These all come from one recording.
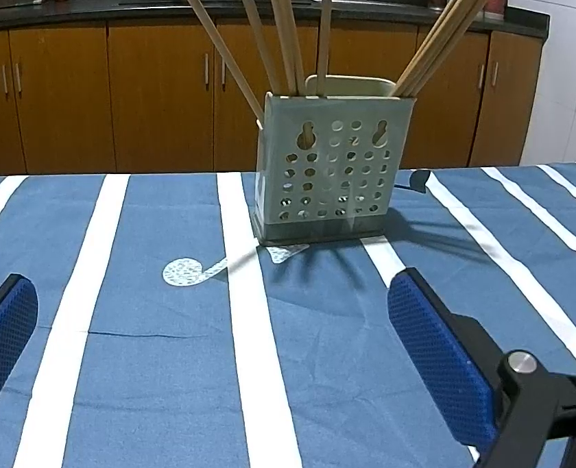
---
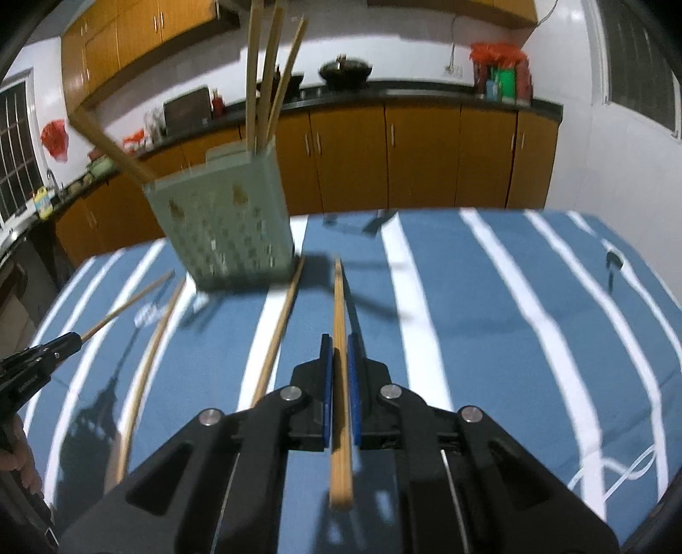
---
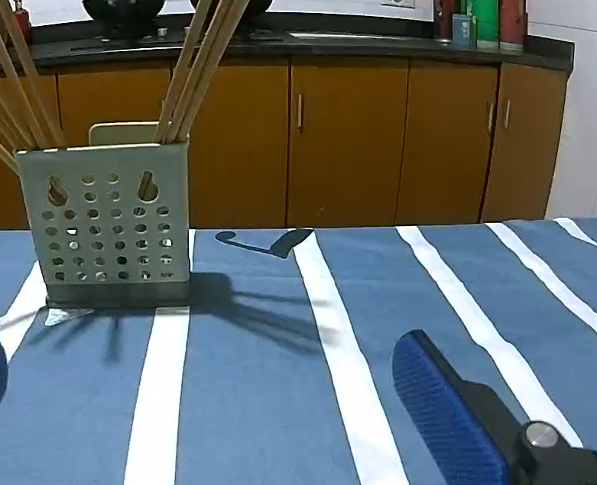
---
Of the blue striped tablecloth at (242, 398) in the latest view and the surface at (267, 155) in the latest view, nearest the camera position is the blue striped tablecloth at (242, 398) in the latest view.
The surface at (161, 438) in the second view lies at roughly 150 mm from the camera.
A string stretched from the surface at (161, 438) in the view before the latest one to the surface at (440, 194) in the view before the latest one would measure 1589 mm.
